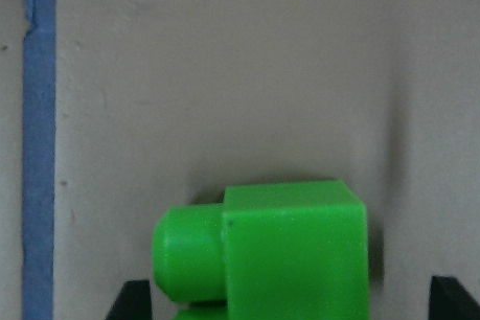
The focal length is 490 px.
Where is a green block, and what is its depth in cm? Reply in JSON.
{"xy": [281, 252], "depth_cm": 12.6}
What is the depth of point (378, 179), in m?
0.16
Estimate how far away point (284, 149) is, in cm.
15.7
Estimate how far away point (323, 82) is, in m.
0.16
